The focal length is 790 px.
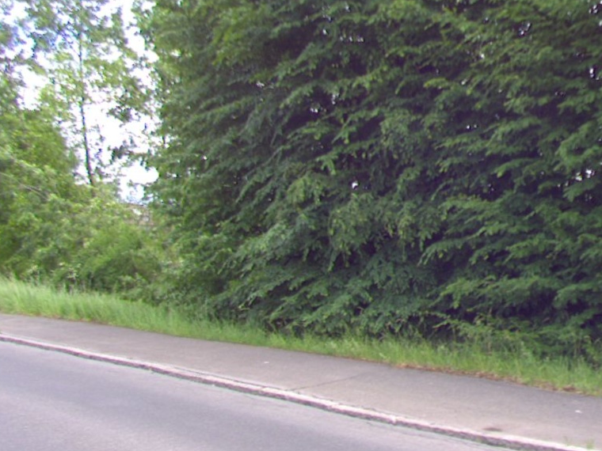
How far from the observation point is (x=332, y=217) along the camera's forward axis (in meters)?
13.8

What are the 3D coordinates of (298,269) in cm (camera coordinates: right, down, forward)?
(-1, 72, 1353)

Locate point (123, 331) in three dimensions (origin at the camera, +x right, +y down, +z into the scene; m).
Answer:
(-3.18, 1.91, 15.66)

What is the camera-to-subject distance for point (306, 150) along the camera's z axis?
1471cm

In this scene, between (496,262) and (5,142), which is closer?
(496,262)

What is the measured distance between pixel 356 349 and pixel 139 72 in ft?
69.9

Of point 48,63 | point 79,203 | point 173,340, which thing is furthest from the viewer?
point 48,63

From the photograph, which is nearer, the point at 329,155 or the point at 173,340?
the point at 329,155

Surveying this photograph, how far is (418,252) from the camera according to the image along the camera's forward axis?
490 inches

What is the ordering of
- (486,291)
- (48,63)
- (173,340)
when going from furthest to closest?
(48,63) > (173,340) > (486,291)

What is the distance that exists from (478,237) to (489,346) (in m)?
1.64

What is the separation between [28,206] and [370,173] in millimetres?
13652

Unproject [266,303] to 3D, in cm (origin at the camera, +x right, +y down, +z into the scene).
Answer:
(-55, 133, 1429)

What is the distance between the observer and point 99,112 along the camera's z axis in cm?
2898

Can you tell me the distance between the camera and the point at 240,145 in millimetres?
15834

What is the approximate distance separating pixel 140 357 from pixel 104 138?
17217mm

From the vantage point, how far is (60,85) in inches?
1166

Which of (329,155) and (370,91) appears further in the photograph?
(370,91)

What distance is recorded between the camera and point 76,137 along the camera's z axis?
91.7ft

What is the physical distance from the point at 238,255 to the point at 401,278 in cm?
404

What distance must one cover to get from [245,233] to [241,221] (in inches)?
9.5

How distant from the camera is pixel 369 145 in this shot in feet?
39.7

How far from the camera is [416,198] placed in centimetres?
1171
